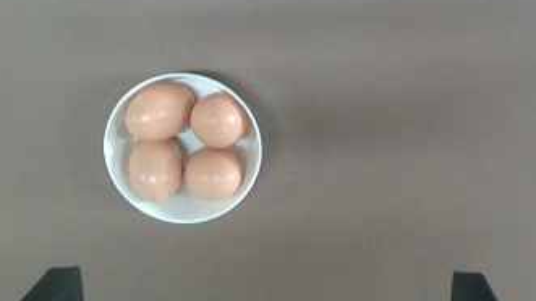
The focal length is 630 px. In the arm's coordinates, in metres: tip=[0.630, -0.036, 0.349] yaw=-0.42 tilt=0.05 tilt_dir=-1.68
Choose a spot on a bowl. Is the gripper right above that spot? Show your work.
Bowl: at (114, 161)
Spot straight below the gripper: (290, 61)
Offset right in the picture: about -0.136 m
Offset up in the picture: about -0.069 m
Picture right, in the arm's axes = (cos(yaw), sin(yaw)) = (cos(-0.42), sin(-0.42)) = (0.913, -0.408)
Picture up, in the arm's axes = (-sin(yaw), cos(yaw)) = (0.408, 0.913)
Move = offset right * picture right + offset up * picture up = -0.136 * (0.913, -0.408) + (-0.069) * (0.408, 0.913) = (-0.152, -0.008) m
Target = tip + move = (0.630, -0.036) + (-0.152, -0.008) = (0.478, -0.044) m
Distance to move = sqrt((-0.152)^2 + (-0.008)^2) = 0.152 m
Lined up (within 0.02 m)? 0.152 >= 0.02, so no
